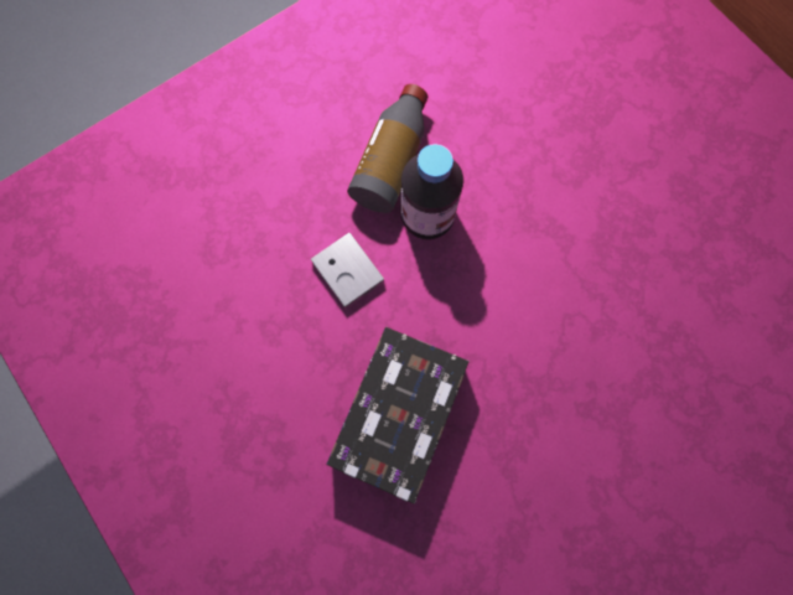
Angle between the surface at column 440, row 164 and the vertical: 90 deg
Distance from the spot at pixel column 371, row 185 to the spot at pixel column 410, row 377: 195 mm
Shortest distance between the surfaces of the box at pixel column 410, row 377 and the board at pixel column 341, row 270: 46 mm
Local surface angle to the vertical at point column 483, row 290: 90 deg
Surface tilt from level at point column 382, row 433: 0 deg
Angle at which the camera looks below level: 76 deg
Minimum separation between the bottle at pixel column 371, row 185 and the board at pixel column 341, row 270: 37 mm
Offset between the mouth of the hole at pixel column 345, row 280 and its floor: 4 mm
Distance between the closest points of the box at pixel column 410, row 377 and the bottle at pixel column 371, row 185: 128 mm
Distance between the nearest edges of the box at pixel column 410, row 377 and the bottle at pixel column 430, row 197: 110 mm
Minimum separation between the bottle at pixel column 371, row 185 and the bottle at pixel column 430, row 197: 5 mm
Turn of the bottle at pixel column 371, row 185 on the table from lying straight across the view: 69 deg
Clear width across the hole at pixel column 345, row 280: 19 mm
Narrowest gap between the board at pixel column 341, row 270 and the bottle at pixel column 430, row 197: 54 mm
